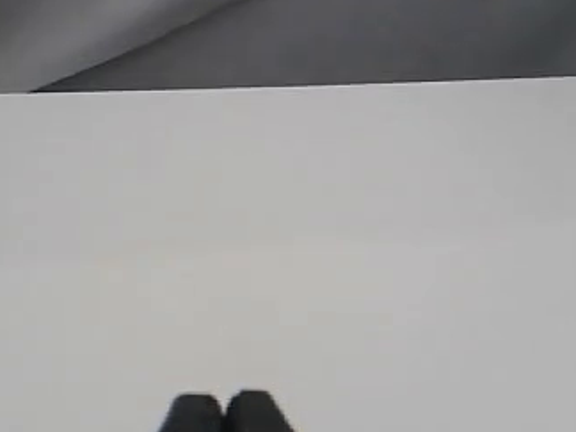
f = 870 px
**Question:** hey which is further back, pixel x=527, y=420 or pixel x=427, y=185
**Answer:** pixel x=427, y=185

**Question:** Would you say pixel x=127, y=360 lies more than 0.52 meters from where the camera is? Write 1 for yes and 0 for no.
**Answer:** 0

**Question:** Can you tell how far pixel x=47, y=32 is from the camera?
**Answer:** around 0.875 meters

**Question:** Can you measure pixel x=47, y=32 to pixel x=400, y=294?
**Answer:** around 0.555 meters

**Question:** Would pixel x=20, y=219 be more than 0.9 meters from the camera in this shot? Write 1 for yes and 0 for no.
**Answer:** 0

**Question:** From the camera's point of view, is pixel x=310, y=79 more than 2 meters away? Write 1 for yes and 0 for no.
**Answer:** 0

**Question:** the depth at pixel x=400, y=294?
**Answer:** around 0.467 meters

